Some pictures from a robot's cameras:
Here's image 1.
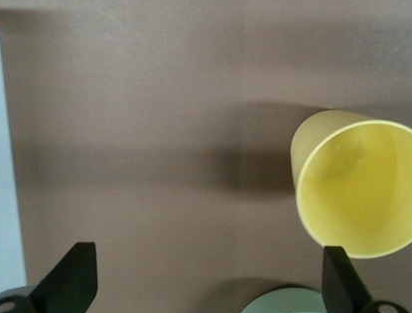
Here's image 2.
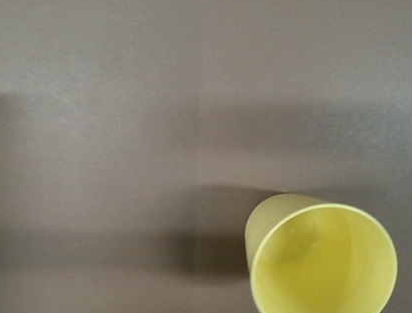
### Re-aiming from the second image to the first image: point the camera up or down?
Down

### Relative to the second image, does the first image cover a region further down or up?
Down

